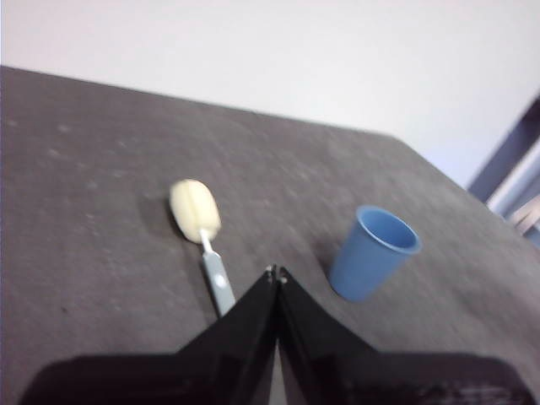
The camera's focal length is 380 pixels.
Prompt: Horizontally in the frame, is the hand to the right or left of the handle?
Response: right

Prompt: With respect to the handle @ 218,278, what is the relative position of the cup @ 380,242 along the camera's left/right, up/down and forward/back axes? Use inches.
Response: 7.1 right, then 1.4 up, then 0.9 forward

